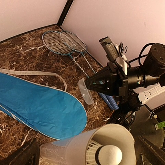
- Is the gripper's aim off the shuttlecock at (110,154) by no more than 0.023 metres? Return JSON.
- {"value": false}
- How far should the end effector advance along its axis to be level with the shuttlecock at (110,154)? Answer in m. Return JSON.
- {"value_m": 0.005}
